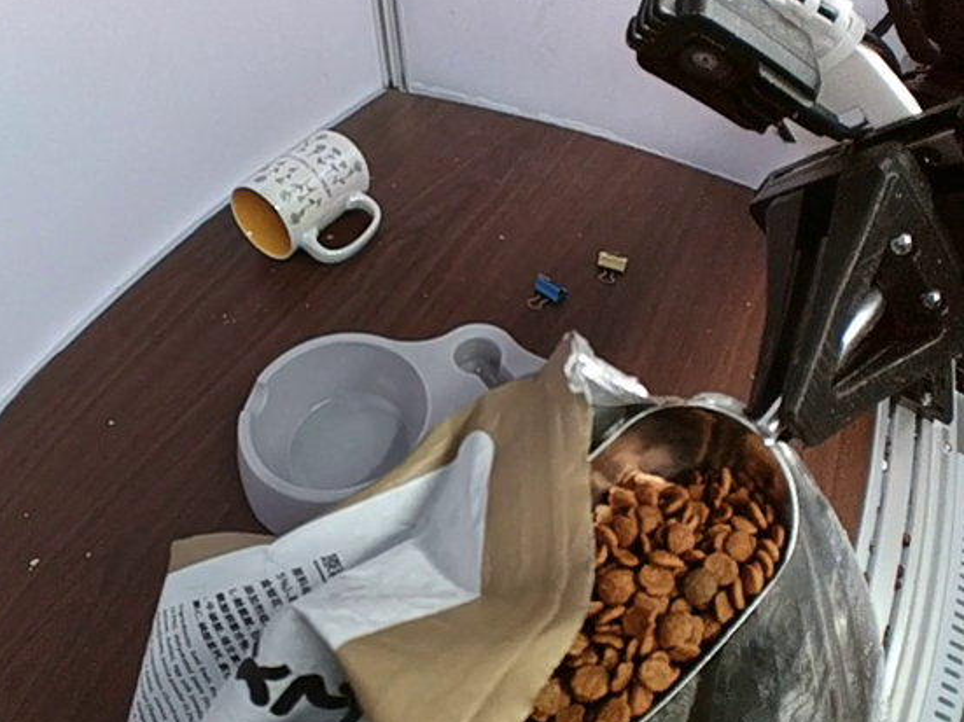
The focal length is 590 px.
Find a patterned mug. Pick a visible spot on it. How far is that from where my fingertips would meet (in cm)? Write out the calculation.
Where the fingertips would meet: pixel (425, 704), depth: about 9.3 cm
Patterned mug: pixel (296, 196), depth: about 50.9 cm
Forward = object depth - fingertip depth = 50.9 - 9.3 = 41.6 cm
Right of the fingertips: about -11.3 cm
Down from the fingertips: about -23.9 cm
Straight-line distance = sqrt(forward^2 + right^2 + down^2) = sqrt(41.6^2 + (-11.3)^2 + (-23.9)^2) = 49.3 cm
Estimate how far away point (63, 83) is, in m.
0.435
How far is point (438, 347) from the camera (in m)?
0.411
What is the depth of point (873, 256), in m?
0.124
